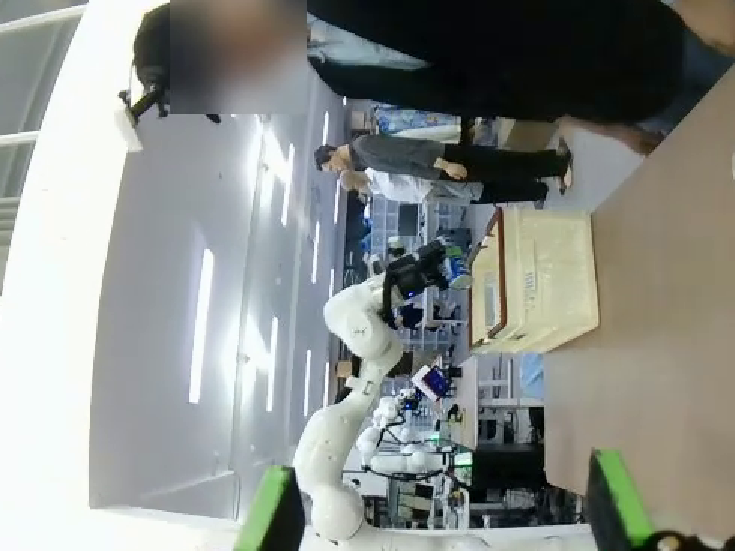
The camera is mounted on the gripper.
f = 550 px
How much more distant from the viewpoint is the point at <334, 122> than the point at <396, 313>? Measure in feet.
18.1
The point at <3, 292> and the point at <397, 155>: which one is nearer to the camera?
point at <3, 292>
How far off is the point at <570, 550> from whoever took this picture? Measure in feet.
3.3
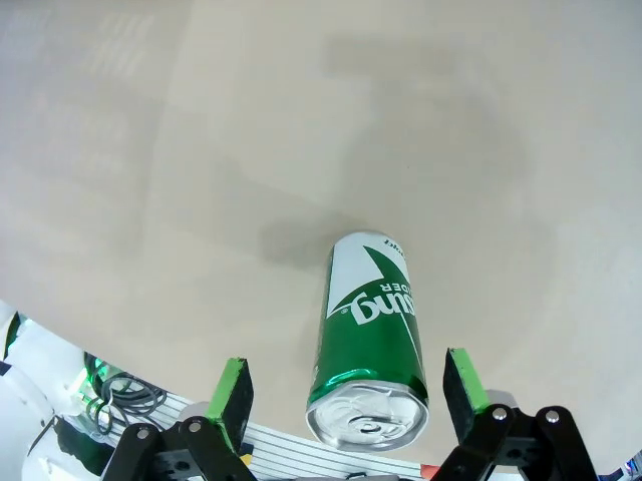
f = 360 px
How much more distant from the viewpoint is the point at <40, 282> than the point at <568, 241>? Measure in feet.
0.2
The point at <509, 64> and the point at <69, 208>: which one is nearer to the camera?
point at <509, 64>
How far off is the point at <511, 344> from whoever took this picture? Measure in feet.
0.9
